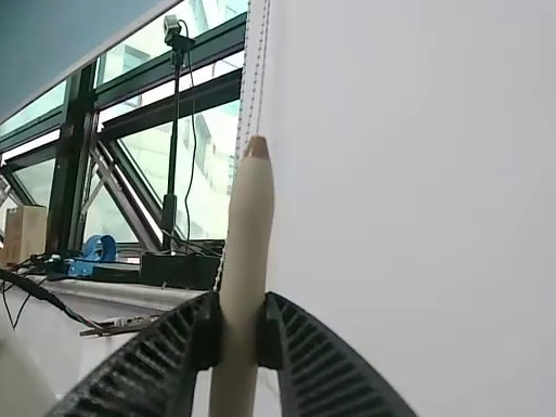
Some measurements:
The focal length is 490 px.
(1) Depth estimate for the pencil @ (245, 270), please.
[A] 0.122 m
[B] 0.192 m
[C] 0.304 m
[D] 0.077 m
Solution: A
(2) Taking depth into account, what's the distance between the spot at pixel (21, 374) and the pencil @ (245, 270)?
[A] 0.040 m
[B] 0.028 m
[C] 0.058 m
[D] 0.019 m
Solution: C
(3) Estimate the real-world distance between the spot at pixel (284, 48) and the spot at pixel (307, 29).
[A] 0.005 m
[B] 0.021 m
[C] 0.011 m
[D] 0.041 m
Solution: D
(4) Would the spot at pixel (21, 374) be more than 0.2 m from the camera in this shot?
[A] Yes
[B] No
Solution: B
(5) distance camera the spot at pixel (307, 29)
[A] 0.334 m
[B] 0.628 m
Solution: B
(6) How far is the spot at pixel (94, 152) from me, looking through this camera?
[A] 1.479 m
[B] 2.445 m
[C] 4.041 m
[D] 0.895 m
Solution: A
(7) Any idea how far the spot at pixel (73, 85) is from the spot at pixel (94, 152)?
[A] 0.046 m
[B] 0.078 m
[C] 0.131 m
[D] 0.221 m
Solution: D
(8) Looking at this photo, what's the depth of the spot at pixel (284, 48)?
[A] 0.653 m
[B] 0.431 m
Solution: A
